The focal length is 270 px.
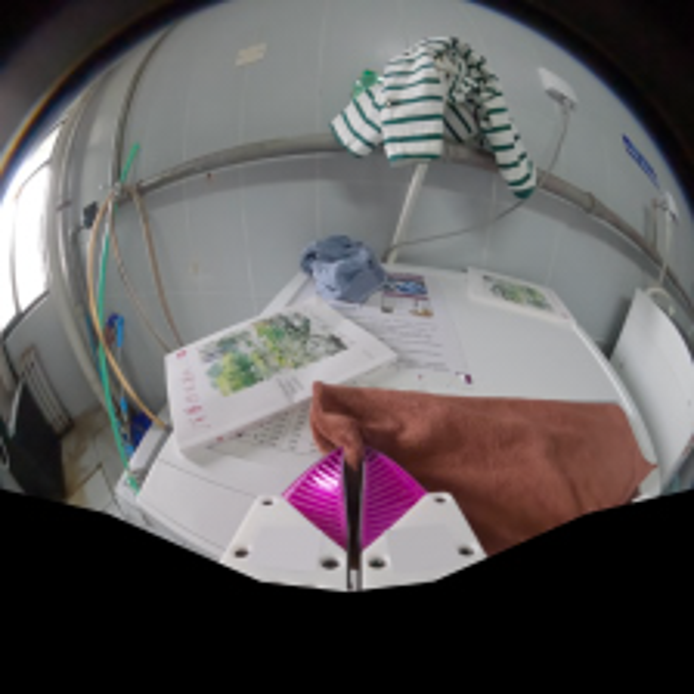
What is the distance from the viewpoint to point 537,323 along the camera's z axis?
392mm

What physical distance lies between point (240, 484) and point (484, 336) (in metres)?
0.350

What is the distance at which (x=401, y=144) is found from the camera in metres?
0.294

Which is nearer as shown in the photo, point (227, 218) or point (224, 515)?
point (224, 515)

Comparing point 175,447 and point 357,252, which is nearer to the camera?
point 175,447

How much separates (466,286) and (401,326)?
236mm

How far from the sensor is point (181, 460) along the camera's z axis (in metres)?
0.180

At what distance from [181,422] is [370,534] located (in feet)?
0.666

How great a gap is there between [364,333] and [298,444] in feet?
0.553

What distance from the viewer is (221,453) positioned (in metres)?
0.193

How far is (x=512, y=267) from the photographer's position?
55.7cm

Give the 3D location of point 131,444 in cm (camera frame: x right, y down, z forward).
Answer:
(-113.5, 51.8, 99.6)

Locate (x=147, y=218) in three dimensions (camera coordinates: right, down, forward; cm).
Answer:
(-55.2, -35.2, 52.2)

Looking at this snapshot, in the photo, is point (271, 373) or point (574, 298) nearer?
point (271, 373)

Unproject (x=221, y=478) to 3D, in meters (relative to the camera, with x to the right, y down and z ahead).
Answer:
(-0.097, 0.102, 0.174)

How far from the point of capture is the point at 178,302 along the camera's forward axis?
793 millimetres

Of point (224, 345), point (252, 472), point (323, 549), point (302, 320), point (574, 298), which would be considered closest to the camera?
point (323, 549)

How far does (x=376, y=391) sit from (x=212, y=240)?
2.232ft

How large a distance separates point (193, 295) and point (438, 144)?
0.802m

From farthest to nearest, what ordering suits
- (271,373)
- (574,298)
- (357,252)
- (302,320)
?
(574,298)
(357,252)
(302,320)
(271,373)

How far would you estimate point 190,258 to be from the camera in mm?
696

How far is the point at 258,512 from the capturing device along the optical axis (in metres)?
0.084

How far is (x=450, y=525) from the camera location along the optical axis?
0.242 feet
